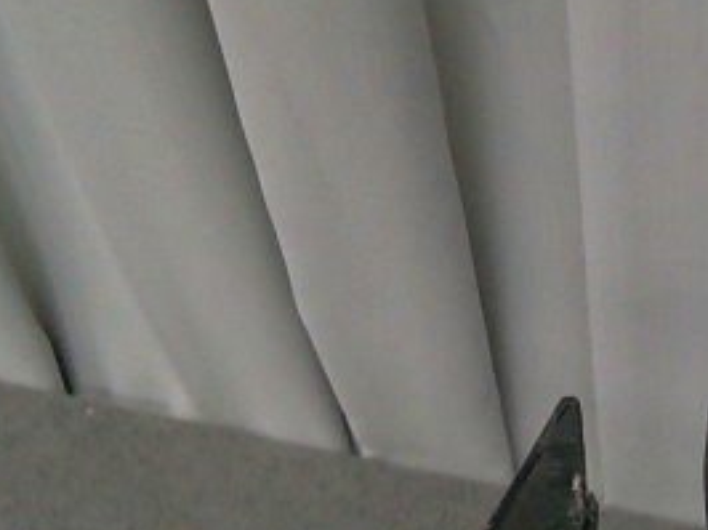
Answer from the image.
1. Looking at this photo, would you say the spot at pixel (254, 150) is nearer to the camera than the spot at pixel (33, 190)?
yes
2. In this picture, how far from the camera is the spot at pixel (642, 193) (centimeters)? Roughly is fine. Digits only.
34
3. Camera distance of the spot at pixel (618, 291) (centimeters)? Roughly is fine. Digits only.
38
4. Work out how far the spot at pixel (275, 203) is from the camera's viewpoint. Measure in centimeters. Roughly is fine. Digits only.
41
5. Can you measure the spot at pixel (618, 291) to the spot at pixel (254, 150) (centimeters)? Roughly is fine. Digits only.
14
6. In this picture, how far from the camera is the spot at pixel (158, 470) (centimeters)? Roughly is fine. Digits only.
56
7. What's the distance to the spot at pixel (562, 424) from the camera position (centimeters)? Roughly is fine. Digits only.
10
